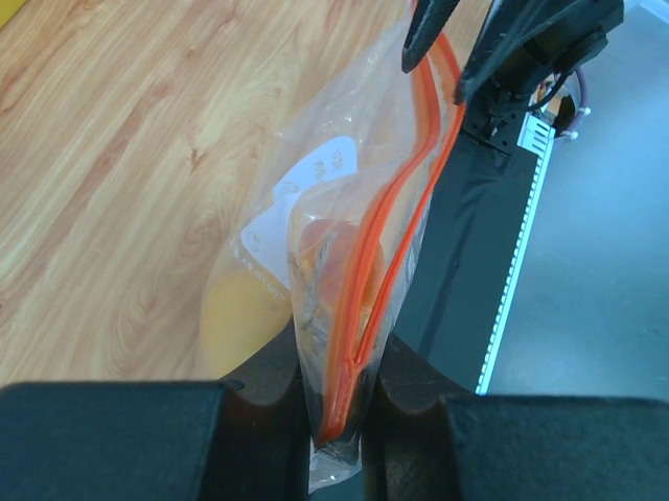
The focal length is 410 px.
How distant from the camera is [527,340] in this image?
41.6 cm

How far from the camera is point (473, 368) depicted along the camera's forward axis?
0.393 metres

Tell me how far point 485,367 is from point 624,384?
0.172 meters

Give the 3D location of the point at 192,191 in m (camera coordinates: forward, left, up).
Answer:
(0.363, 0.133, 0.056)

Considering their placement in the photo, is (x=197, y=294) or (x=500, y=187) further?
(x=500, y=187)

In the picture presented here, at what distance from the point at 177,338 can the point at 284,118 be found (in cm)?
22.9

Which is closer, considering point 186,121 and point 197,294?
point 197,294

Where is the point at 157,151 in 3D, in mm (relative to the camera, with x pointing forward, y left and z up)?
(363, 165, 91)

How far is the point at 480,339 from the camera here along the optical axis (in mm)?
401

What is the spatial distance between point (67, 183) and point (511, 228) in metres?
0.427

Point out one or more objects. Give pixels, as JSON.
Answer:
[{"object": "zip-top bag", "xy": [314, 198]}]

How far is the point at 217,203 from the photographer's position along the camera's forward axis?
0.367m

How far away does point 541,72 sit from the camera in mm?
423

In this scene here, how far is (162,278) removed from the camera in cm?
34.1

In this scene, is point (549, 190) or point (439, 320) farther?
point (549, 190)

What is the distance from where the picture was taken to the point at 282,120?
40.2 centimetres

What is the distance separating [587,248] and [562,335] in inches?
4.29

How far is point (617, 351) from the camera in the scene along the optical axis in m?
0.442
